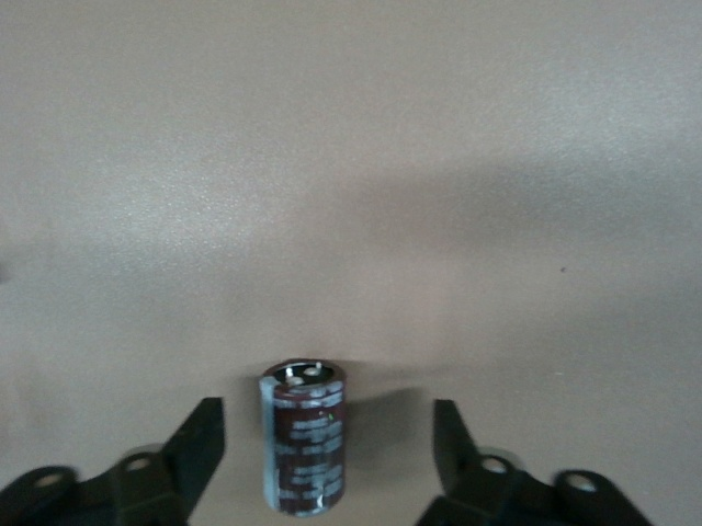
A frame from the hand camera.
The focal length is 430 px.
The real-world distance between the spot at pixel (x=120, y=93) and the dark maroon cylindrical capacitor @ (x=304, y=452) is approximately 145 millimetres.
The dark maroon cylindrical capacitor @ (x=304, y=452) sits 139 millimetres from the camera.
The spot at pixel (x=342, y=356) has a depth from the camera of 165 millimetres.
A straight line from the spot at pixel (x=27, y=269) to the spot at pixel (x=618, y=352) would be 232 millimetres long.
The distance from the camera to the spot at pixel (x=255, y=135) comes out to 155 millimetres.
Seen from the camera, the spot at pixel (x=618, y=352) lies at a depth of 157 millimetres.
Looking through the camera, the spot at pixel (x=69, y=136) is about 160 millimetres away.
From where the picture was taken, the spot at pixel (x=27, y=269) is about 169 millimetres away.
